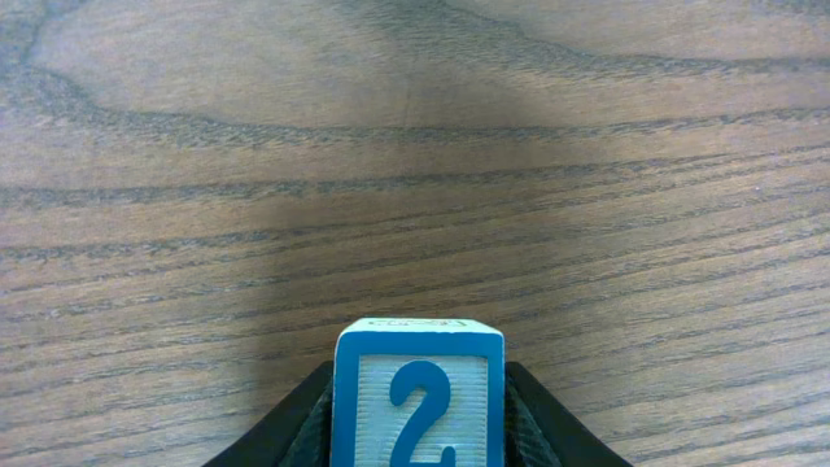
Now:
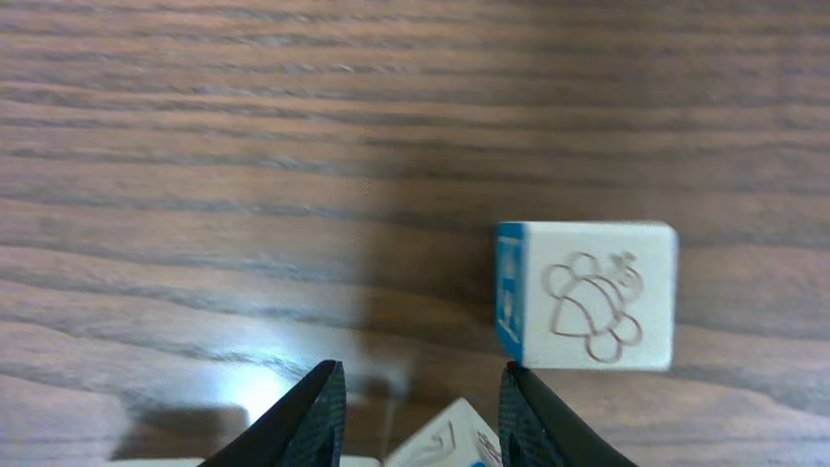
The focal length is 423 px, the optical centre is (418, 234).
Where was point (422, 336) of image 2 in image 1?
out of view
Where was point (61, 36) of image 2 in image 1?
out of view
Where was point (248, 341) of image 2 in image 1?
out of view
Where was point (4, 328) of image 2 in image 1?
out of view
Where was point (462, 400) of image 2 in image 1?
out of view
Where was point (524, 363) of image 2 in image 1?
on the gripper
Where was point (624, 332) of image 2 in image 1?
out of view
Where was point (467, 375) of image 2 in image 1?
out of view
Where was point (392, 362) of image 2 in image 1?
out of view
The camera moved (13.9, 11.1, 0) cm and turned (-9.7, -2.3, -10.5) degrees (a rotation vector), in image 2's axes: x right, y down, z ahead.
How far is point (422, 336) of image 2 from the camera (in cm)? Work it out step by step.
Same point in image 1: out of view, so can't triangulate
Depth: about 11.5 cm
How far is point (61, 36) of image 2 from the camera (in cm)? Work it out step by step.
Same point in image 1: out of view, so can't triangulate
Depth: about 11.1 cm
